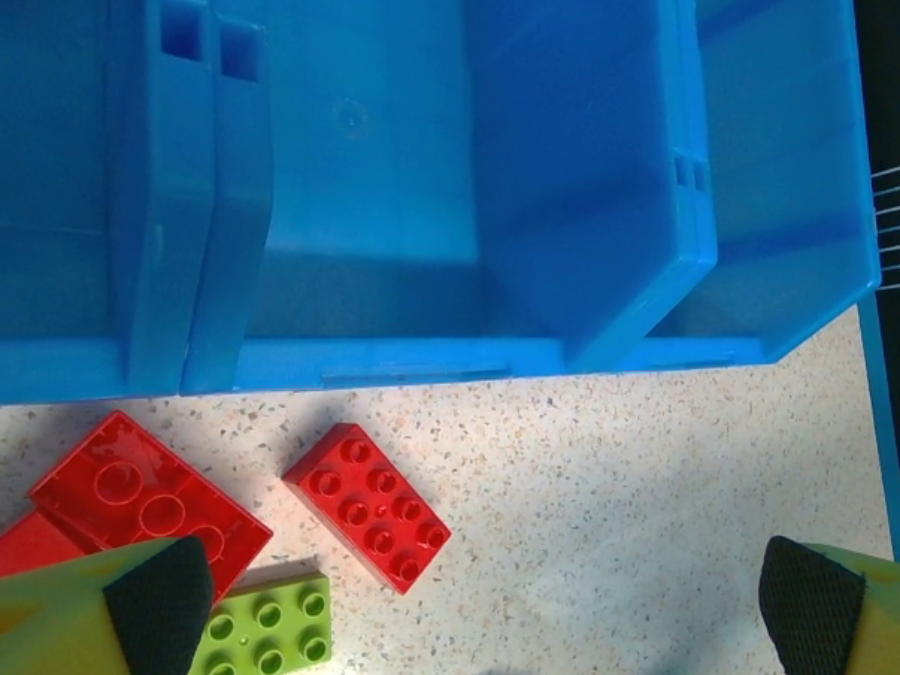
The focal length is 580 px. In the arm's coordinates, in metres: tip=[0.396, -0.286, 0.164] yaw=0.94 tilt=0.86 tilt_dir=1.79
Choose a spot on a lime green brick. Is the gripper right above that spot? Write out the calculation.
Lime green brick: at (270, 630)
Spot straight below the gripper: (240, 494)
Gap right in the picture ≈ 0.010 m
Gap up in the picture ≈ -0.047 m
Picture right, in the arm's axes = (cos(yaw), sin(yaw)) = (cos(0.94), sin(0.94)) = (0.590, 0.808)
Picture up, in the arm's axes = (-sin(yaw), cos(yaw)) = (-0.808, 0.590)
Move = gap right × picture right + gap up × picture up = 0.010 × (0.590, 0.808) + (-0.047) × (-0.808, 0.590) = (0.044, -0.020) m
Goal = tip + move = (0.396, -0.286) + (0.044, -0.020) = (0.440, -0.306) m
Distance to move = √(0.044² + (-0.020)²) = 0.048 m
Lined up (within 0.02 m)? 0.048 ≥ 0.02, so no
